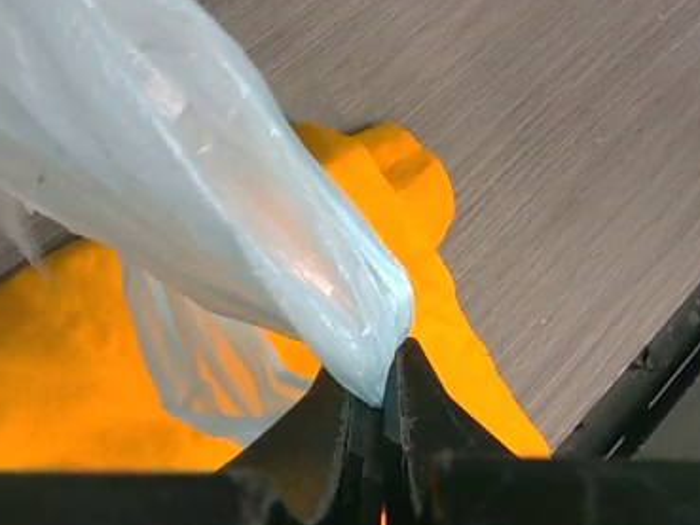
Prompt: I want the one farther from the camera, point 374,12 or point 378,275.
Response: point 374,12

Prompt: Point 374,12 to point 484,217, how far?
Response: 10 cm

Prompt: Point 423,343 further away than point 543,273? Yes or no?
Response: no

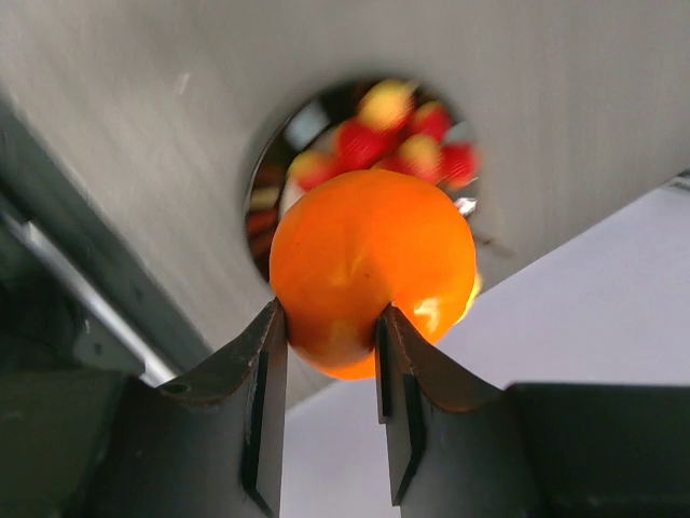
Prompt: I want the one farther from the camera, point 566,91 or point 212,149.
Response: point 566,91

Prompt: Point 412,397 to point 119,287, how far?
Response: 35 cm

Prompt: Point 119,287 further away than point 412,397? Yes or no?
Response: yes

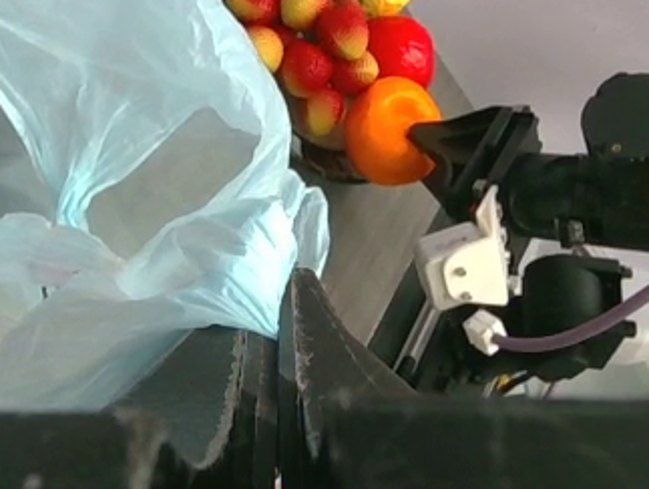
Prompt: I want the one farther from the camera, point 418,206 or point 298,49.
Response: point 418,206

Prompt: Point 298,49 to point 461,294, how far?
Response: 22 cm

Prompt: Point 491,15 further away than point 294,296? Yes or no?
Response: yes

